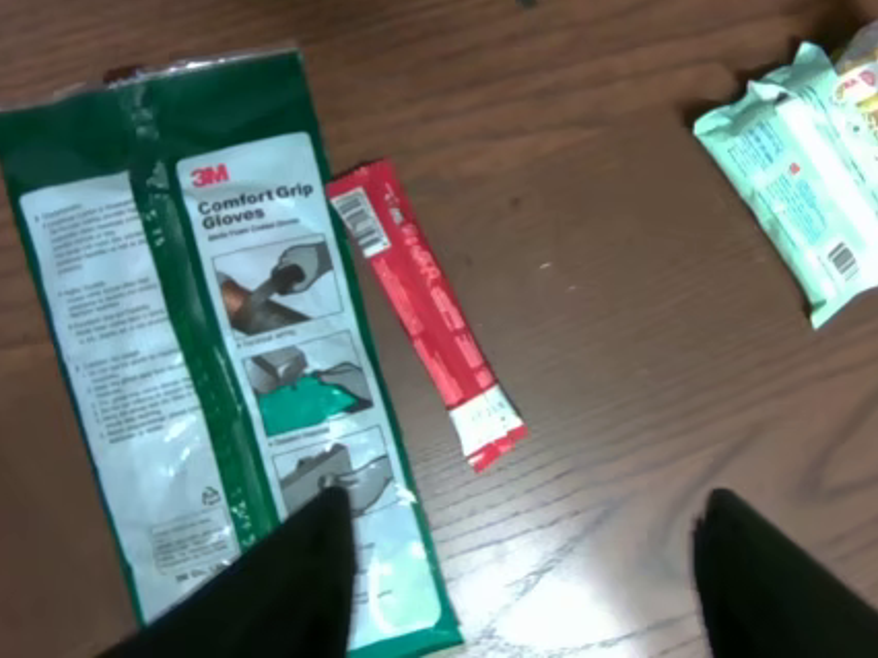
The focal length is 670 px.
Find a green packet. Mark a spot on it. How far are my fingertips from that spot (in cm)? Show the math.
Where the fingertips would meet: pixel (513, 524), depth ≈ 9.5 cm
Green packet: pixel (165, 166), depth ≈ 30.2 cm
Ahead = object depth − fingertip depth = 30.2 − 9.5 = 20.7 cm
Right of the fingertips ≈ -16.0 cm
Down from the fingertips ≈ -8.9 cm
Straight-line distance = √(ahead² + right² + down²) = √(20.7² + (-16.0)² + (-8.9)²) = 27.6 cm
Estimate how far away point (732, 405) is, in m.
0.361
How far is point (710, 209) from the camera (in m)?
0.357
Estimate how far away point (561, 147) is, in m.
0.343
